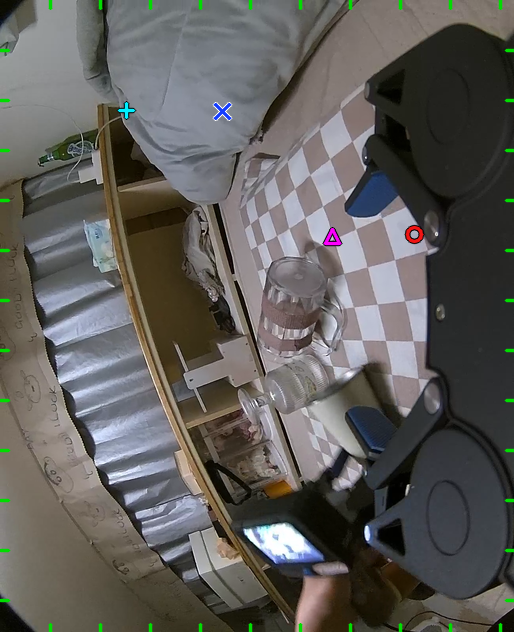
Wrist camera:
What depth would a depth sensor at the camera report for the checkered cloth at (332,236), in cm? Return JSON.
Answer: {"answer_cm": 32.0}
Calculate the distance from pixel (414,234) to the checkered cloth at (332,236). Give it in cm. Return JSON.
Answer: {"answer_cm": 11.1}
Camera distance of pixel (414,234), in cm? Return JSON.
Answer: {"answer_cm": 22.4}
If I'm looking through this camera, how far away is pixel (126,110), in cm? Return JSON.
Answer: {"answer_cm": 47.3}
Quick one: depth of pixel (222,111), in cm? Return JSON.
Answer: {"answer_cm": 39.6}
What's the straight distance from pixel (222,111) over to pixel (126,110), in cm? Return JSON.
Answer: {"answer_cm": 27.2}
